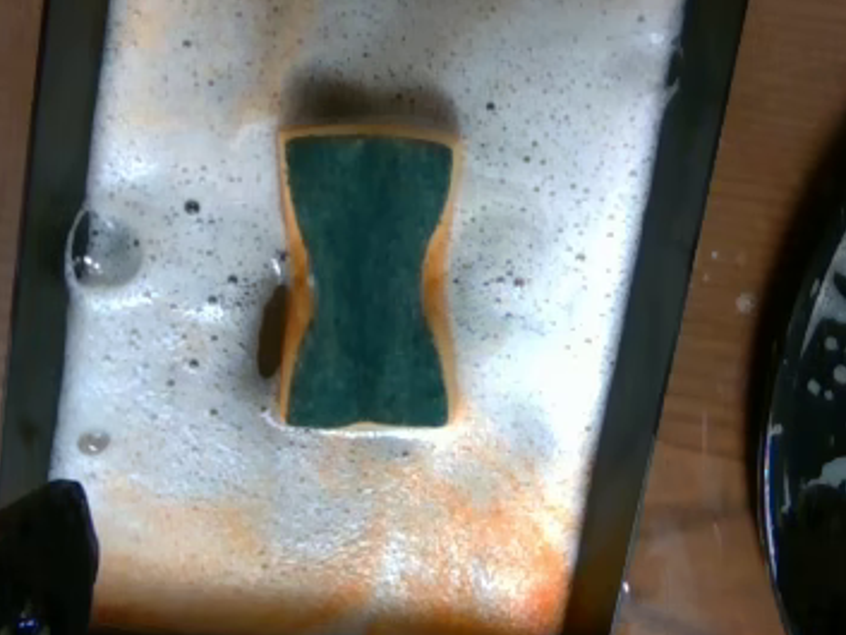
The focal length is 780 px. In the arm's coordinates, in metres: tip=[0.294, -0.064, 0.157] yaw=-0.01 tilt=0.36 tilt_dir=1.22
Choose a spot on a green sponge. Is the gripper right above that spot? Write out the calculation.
Green sponge: at (365, 274)
Going straight down, the gripper lands at: (379, 313)
Error right in the picture ≈ -0.004 m
Error up in the picture ≈ 0.012 m
Picture right, in the arm's axes = (cos(yaw), sin(yaw)) = (cos(-0.01), sin(-0.01)) = (1.000, -0.010)
Picture up, in the arm's axes = (-sin(yaw), cos(yaw)) = (0.010, 1.000)
Move = error right × picture right + error up × picture up = -0.004 × (1.000, -0.010) + 0.012 × (0.010, 1.000) = (-0.004, 0.012) m
Target = tip + move = (0.294, -0.064) + (-0.004, 0.012) = (0.290, -0.052) m
Length of the move = √((-0.004)² + 0.012²) = 0.013 m
Lined up (within 0.02 m)? 0.013 < 0.02, so yes
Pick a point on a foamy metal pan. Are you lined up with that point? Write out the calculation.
Foamy metal pan: at (39, 178)
Going straight down, the gripper lands at: (379, 313)
Error right in the picture ≈ -0.102 m
Error up in the picture ≈ 0.038 m
Picture right, in the arm's axes = (cos(yaw), sin(yaw)) = (cos(-0.01), sin(-0.01)) = (1.000, -0.010)
Picture up, in the arm's axes = (-sin(yaw), cos(yaw)) = (0.010, 1.000)
Move = error right × picture right + error up × picture up = -0.102 × (1.000, -0.010) + 0.038 × (0.010, 1.000) = (-0.102, 0.039) m
Target = tip + move = (0.294, -0.064) + (-0.102, 0.039) = (0.192, -0.025) m
Length of the move = √((-0.102)² + 0.039²) = 0.109 m
Lined up (within 0.02 m)? 0.109 ≥ 0.02, so no
